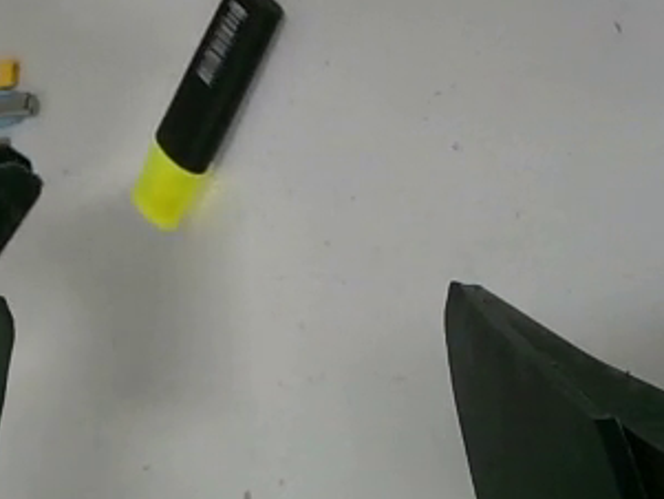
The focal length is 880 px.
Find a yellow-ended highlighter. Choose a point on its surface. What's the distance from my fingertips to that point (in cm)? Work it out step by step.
Where the fingertips would meet: at (227, 307), depth ≈ 14.9 cm
Yellow-ended highlighter: at (221, 71), depth ≈ 31.5 cm
Forward = object depth − fingertip depth = 31.5 − 14.9 = 16.6 cm
Right of the fingertips ≈ -0.8 cm
Down from the fingertips ≈ -6.3 cm
Distance = √(forward² + right² + down²) = √(16.6² + (-0.8)² + (-6.3)²) = 17.8 cm
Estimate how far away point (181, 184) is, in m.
0.342
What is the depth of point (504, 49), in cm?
25.1
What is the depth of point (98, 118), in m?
0.397
